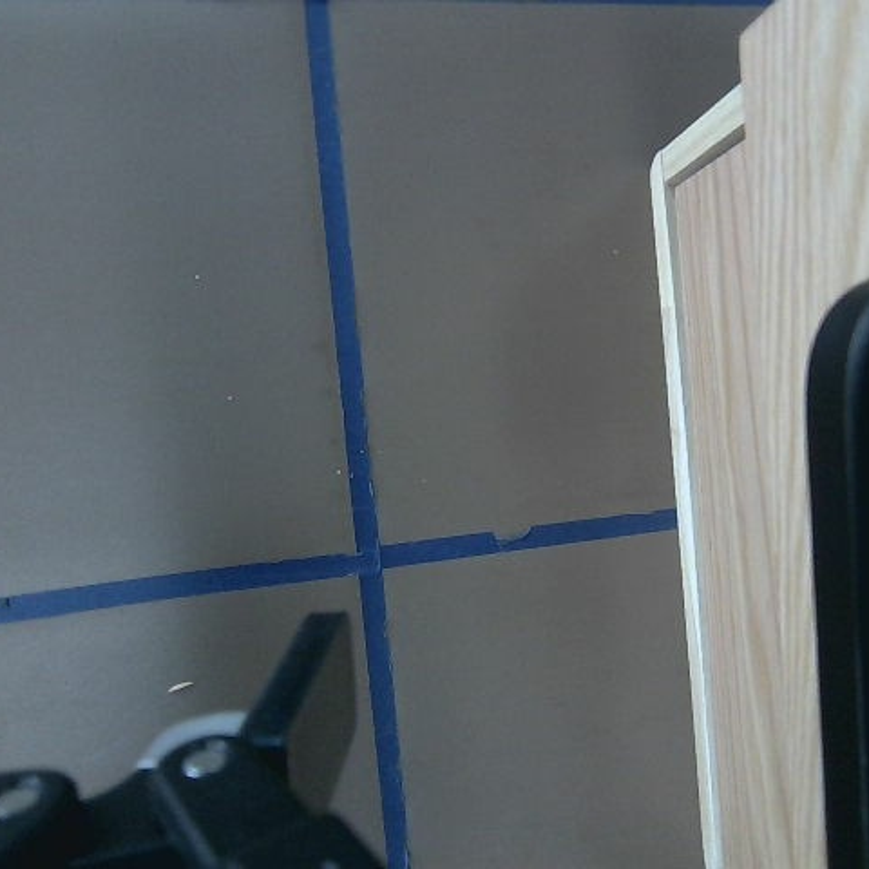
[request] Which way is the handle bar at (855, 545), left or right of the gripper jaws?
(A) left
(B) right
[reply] B
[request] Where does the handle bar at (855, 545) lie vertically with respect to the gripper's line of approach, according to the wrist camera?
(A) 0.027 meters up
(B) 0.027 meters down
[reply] A
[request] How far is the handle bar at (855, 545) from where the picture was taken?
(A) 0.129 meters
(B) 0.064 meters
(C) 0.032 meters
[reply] A
